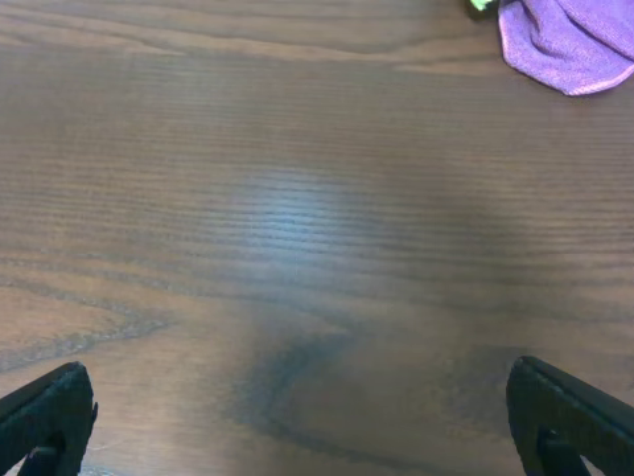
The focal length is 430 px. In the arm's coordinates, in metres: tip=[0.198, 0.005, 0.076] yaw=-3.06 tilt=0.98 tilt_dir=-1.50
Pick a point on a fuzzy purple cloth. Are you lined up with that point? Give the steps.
Fuzzy purple cloth: at (577, 44)
Going straight down, the gripper lands at: (285, 439)
Gap right in the image ≈ 0.182 m
Gap up in the image ≈ 0.227 m
Image right, in the arm's axes = (cos(yaw), sin(yaw)) = (cos(-3.06), sin(-3.06)) = (-0.997, -0.082)
Image up, in the arm's axes = (-sin(yaw), cos(yaw)) = (0.082, -0.997)
Move = gap right × image right + gap up × image up = 0.182 × (-0.997, -0.082) + 0.227 × (0.082, -0.997) = (-0.163, -0.241) m
Target = tip + move = (0.198, 0.005) + (-0.163, -0.241) = (0.035, -0.236) m
Length of the move = √((-0.163)² + (-0.241)²) = 0.291 m
Lined up (within 0.02 m)? 0.291 ≥ 0.02, so no
